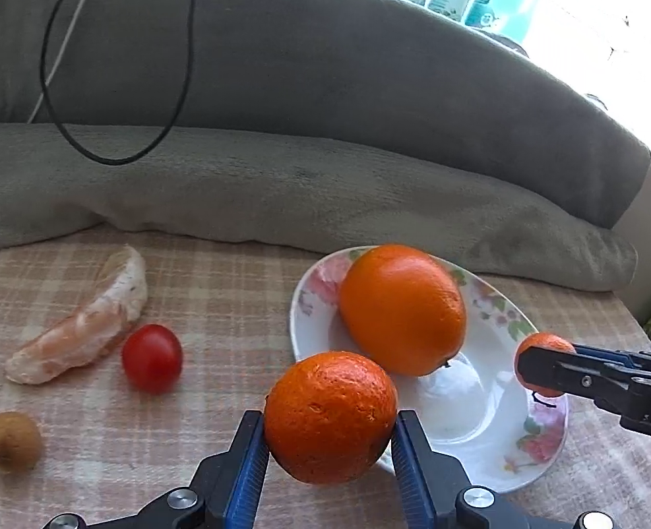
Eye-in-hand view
Is distance camera to the rough-skinned mandarin @ (330, 417) smaller than 4 cm? True or false?
False
I need to know which is nearer the camera, the brown longan @ (10, 441) or the point at (276, 318).
The brown longan @ (10, 441)
how far is it the grey cushion @ (240, 44) to the large orange @ (403, 309)
[cm] No need to be exact.
21 cm
Which of these is closer to the viewer: the big cherry tomato @ (152, 357) or the large orange @ (403, 309)?
The big cherry tomato
Is the grey cushion @ (240, 44) farther from the camera than the peeled citrus segment @ (82, 334), or is it the other way around?
The grey cushion
What's the camera depth reading for the flowered white plate @ (530, 440) in cm? No need to be exact.
19 cm
Pick the farther one: the point at (79, 319) or the point at (562, 478).
The point at (562, 478)
Compare the depth of the point at (436, 497) and the point at (361, 206). Which is farther?
The point at (361, 206)
